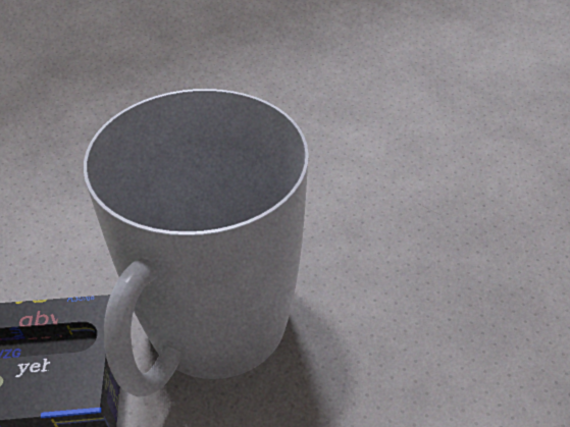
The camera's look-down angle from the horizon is 46°.
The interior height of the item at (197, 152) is 0.116 m.
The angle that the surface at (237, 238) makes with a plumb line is 0°.
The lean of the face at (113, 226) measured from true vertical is 0°.
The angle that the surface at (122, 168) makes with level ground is 89°.
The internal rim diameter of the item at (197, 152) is 0.088 m.
